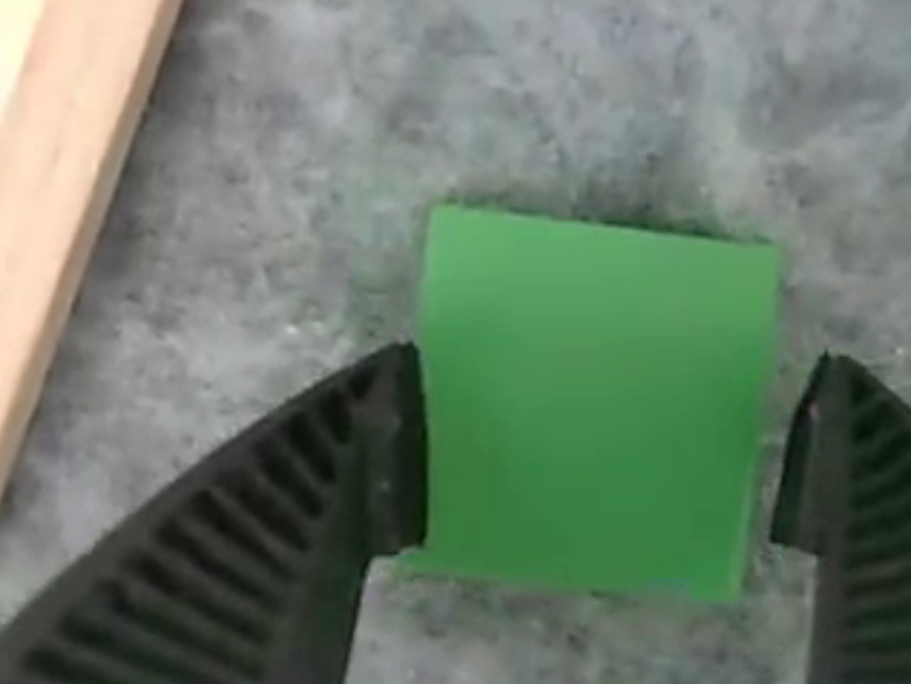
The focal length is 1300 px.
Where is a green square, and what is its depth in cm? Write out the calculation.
Position in the image: (590, 400)
Edge pixels: (554, 587), (600, 225)
Span in pixels = √((600 - 554)² + (587 - 225)²) = 365 px
Actual span ≈ 3.7 cm
Depth = focal length × actual span / span in pixels = 1300 × 3.7 / 365 = 13.2 cm
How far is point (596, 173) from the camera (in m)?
0.142
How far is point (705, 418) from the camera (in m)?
0.132
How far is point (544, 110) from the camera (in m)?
0.141
